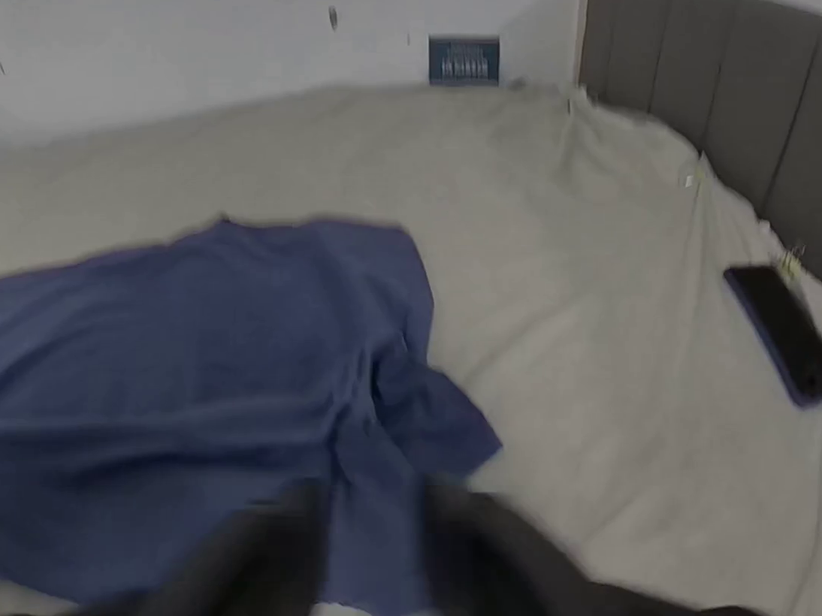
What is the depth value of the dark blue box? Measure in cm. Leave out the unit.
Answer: 93.0
